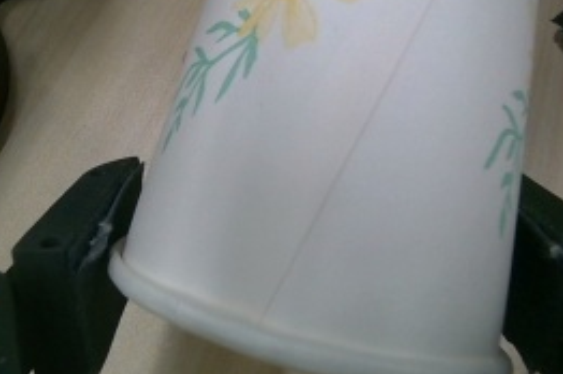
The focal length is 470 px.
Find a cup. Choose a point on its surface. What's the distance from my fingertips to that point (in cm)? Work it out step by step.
Where the fingertips would meet: at (291, 188), depth ≈ 11.4 cm
Cup: at (316, 248), depth ≈ 4.9 cm
Forward = object depth − fingertip depth = 4.9 − 11.4 = -6.5 cm
Right of the fingertips ≈ -0.3 cm
Down from the fingertips ≈ 0.2 cm
Straight-line distance = √(forward² + right² + down²) = √((-6.5)² + (-0.3)² + 0.2²) = 6.5 cm
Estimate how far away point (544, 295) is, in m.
0.06
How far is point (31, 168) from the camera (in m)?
0.15
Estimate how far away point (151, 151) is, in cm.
15.1
